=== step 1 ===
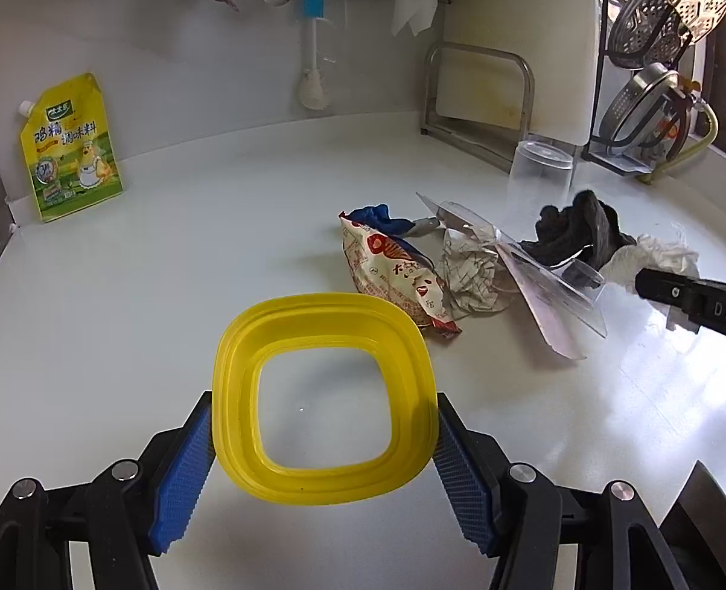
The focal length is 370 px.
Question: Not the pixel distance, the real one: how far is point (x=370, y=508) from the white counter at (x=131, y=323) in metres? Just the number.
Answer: 0.198

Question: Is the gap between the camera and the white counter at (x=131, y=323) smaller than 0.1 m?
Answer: No

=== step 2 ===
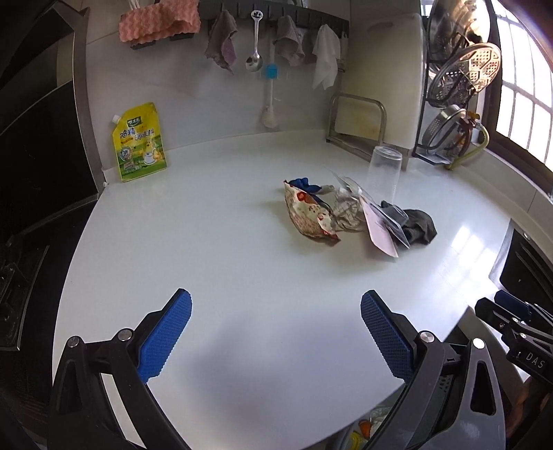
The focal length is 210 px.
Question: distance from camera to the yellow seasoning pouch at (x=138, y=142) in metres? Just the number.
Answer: 0.397

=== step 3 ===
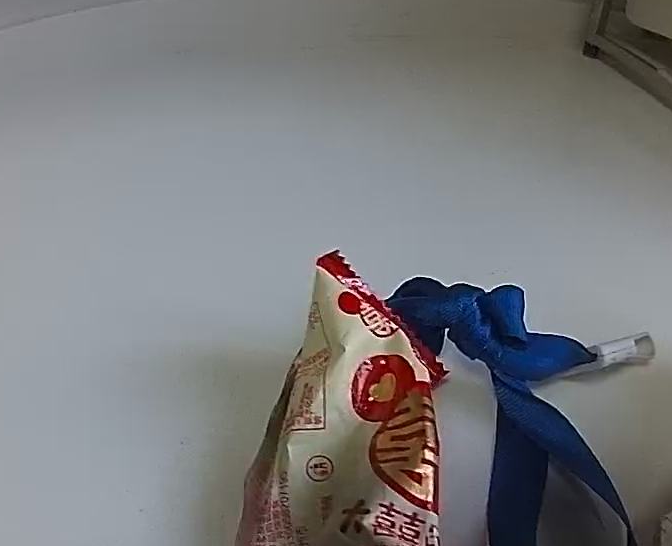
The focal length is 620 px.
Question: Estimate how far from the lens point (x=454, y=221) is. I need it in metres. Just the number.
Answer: 0.229

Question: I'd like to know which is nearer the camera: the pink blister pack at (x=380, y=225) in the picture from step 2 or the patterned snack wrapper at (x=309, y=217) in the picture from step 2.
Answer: pink blister pack

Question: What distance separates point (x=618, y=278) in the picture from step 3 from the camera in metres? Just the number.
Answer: 0.214

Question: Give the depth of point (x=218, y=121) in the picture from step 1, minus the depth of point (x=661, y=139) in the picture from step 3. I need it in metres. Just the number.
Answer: 0.115

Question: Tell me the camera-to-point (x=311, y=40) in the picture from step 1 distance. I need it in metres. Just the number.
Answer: 0.431

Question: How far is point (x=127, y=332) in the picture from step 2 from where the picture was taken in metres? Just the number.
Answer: 0.064

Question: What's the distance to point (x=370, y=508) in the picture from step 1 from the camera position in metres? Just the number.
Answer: 0.143

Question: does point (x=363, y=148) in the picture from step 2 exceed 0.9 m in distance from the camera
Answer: No

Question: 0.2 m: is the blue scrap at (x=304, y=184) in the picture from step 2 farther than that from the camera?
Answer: Yes

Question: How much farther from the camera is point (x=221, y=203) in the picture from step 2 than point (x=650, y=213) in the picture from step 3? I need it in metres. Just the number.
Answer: 0.076

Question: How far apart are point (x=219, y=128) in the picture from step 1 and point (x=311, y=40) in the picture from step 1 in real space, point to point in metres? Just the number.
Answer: 0.185

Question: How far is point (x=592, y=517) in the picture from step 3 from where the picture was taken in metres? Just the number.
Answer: 0.136

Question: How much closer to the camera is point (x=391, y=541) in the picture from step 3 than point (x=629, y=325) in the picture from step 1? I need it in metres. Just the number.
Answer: 0.143

